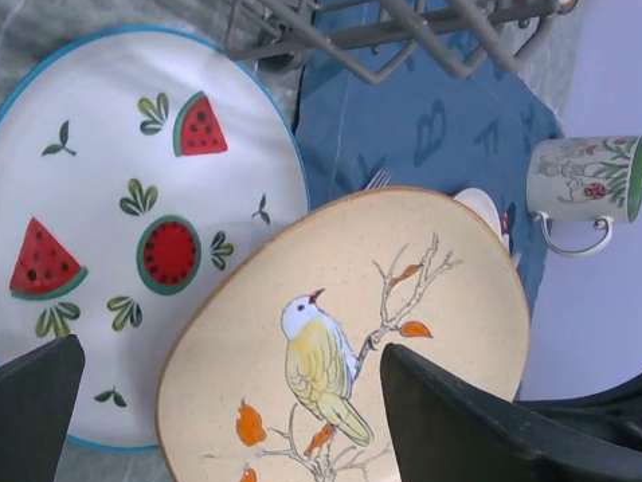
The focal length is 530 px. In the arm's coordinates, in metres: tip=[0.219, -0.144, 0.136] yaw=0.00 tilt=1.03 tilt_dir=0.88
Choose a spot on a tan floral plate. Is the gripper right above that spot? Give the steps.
Tan floral plate: pixel (276, 441)
Where the gripper would land: (40, 297)
Offset right in the image ≈ 0.091 m
Offset up in the image ≈ -0.077 m
Image right, in the arm's axes = (cos(yaw), sin(yaw)) = (cos(0.00), sin(0.00)) = (1.000, 0.000)
Image up, in the arm's axes = (-sin(yaw), cos(yaw)) = (0.000, 1.000)
Move = offset right × image right + offset up × image up = 0.091 × (1.000, 0.000) + (-0.077) × (0.000, 1.000) = (0.091, -0.077) m
New position = tip + move = (0.219, -0.144) + (0.091, -0.077) = (0.310, -0.221) m
Length of the move = √(0.091² + (-0.077)²) = 0.119 m
Lined up (within 0.02 m)? 0.119 ≥ 0.02, so no
